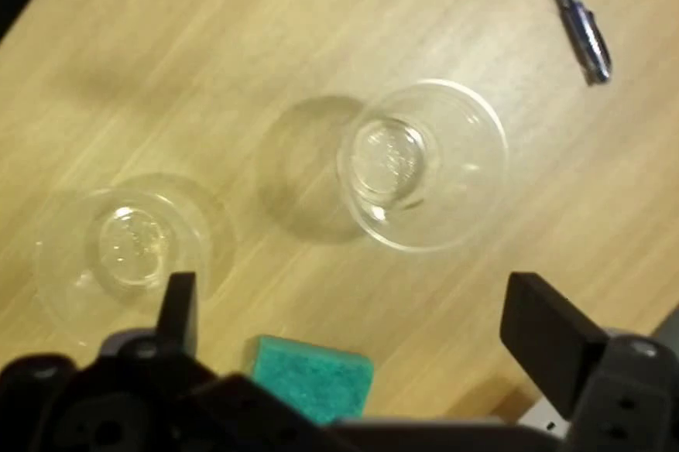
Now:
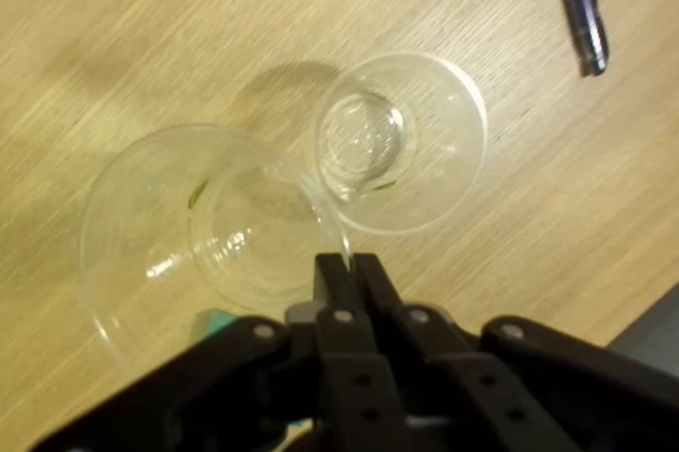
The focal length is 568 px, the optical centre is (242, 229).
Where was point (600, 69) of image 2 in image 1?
[605, 77]
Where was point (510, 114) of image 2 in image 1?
[524, 126]
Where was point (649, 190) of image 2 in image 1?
[666, 187]
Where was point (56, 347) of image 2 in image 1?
hidden
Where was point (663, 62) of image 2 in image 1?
[664, 65]
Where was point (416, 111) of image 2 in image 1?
[436, 133]
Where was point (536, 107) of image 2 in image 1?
[548, 118]
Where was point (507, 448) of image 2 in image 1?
on the gripper
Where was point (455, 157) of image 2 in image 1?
[477, 172]
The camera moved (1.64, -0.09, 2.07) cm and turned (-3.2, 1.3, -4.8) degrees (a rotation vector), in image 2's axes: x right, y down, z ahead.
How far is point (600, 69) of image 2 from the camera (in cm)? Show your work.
Same point in image 1: (605, 77)
Lens distortion: small
With the camera's turn undone = (605, 77) rotated by (3.2, -1.3, 4.8) degrees = (605, 76)
Parallax in y = 76 - 69 = 7 px, too small to triangulate
Depth: about 36.2 cm
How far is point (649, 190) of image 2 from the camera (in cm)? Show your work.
Same point in image 1: (666, 187)
Lens distortion: small
With the camera's turn undone = (666, 187) rotated by (3.2, -1.3, 4.8) degrees = (651, 191)
Parallax in x = 651 - 649 = 2 px, too small to triangulate
Depth: about 39.3 cm
